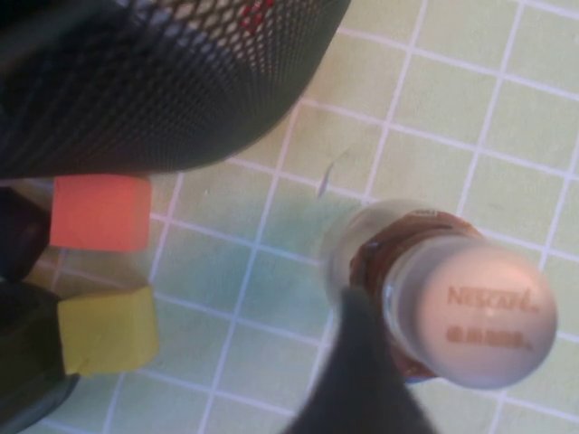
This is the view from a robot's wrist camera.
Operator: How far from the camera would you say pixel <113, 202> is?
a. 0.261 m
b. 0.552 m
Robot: a
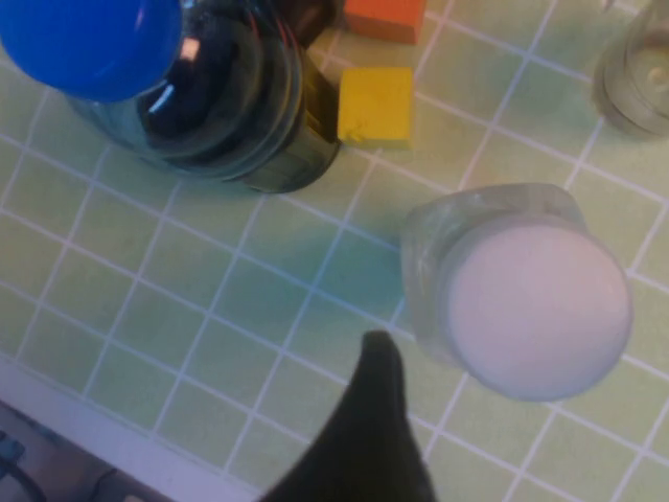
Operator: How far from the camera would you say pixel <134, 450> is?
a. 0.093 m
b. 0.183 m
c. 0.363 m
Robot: c
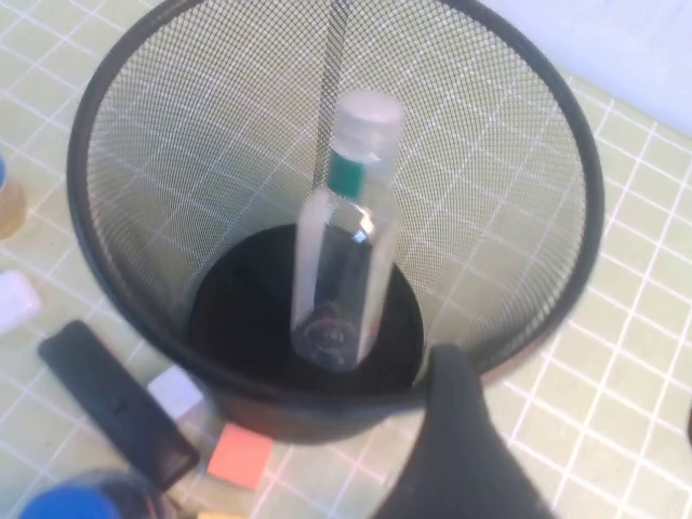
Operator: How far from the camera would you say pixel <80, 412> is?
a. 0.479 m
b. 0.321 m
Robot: a
